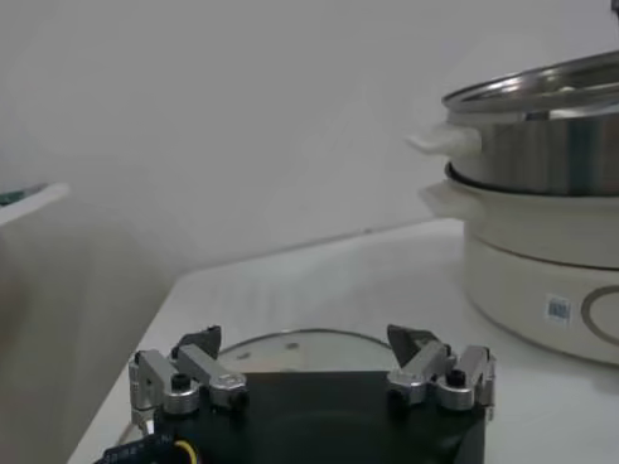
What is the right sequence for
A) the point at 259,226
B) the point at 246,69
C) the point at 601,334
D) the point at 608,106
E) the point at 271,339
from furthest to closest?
the point at 259,226 → the point at 246,69 → the point at 271,339 → the point at 601,334 → the point at 608,106

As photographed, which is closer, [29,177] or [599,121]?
[599,121]

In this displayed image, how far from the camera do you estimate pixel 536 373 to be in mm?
353

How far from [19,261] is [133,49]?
1.455ft

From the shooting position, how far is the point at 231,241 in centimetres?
73.4

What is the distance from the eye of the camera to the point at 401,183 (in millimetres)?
711

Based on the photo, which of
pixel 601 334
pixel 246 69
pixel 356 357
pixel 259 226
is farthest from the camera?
pixel 259 226

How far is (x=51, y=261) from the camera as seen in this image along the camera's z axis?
737 millimetres

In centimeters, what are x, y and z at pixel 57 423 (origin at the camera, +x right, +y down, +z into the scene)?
(-54.3, 41.0, 84.6)

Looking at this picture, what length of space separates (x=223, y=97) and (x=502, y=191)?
18.48 inches

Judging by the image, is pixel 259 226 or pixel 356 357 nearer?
pixel 356 357

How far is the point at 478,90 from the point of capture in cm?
47.2

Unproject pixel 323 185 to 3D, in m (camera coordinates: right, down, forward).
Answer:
(0.022, -0.078, 0.709)

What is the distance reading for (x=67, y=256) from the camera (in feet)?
2.413

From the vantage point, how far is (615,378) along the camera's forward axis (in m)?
0.331

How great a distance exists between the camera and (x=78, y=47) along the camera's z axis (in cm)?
63.3

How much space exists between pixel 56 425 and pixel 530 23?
115.8 centimetres

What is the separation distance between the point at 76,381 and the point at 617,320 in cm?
89.8

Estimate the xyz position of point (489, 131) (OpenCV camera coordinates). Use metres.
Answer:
(0.144, -0.080, 0.340)

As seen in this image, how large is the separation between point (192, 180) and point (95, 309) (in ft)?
1.064

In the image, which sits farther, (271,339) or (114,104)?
(114,104)

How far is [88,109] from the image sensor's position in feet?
2.168

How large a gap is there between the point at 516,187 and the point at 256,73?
0.454 meters
